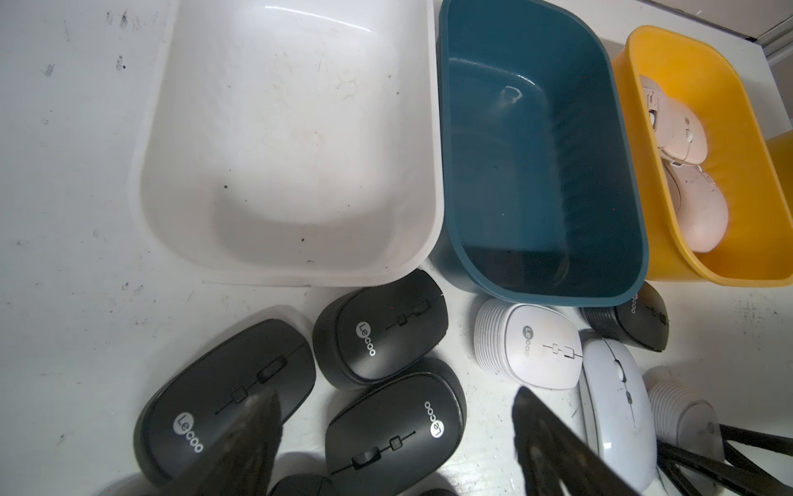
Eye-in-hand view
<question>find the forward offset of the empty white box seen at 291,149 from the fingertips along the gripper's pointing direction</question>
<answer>16.6 cm</answer>
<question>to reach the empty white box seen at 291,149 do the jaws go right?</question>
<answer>no</answer>
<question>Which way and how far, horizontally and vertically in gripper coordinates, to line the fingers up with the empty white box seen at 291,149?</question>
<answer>left: 8.2 cm, up: 5.0 cm</answer>
